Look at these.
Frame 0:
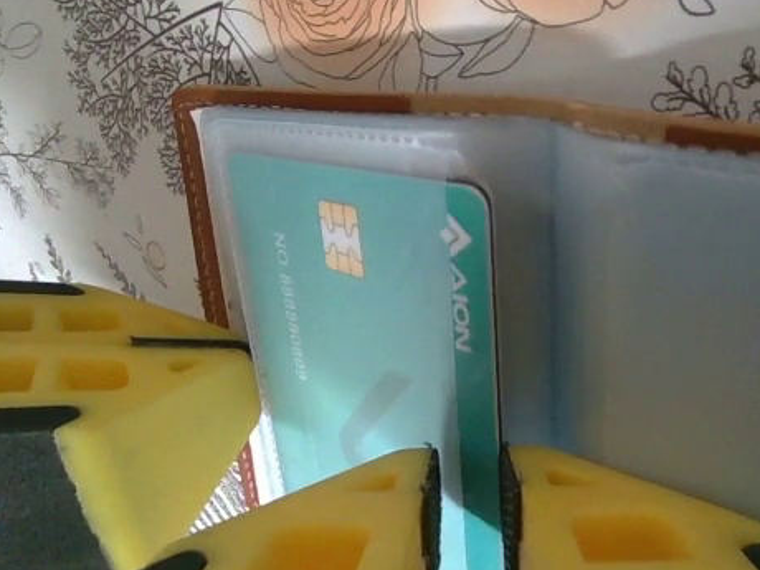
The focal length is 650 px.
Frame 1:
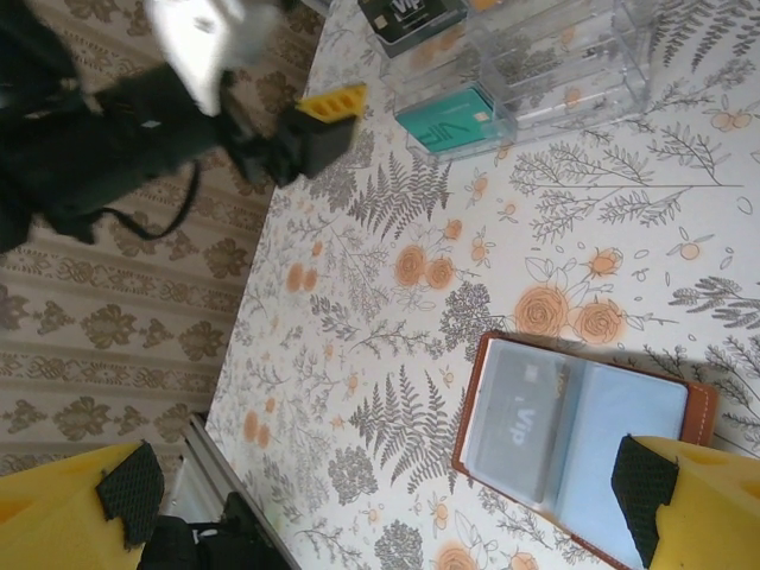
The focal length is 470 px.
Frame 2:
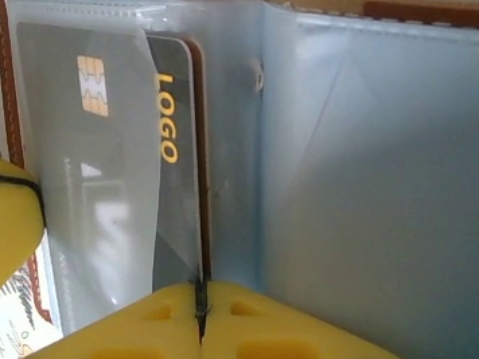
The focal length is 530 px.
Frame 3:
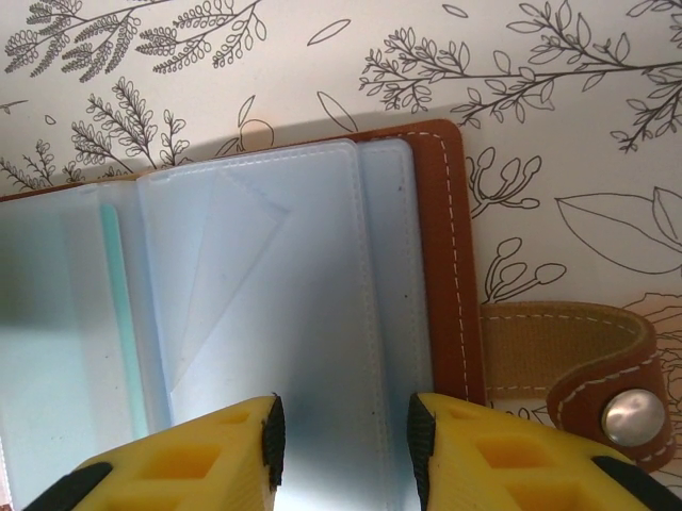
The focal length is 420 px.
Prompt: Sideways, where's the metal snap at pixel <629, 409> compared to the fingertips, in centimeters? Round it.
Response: Right by 5 cm

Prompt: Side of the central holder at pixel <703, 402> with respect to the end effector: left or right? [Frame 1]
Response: Right

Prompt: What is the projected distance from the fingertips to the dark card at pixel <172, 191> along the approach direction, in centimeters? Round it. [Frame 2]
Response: 1 cm

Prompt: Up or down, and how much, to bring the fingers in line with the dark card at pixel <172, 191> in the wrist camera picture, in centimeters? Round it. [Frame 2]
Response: Up by 2 cm

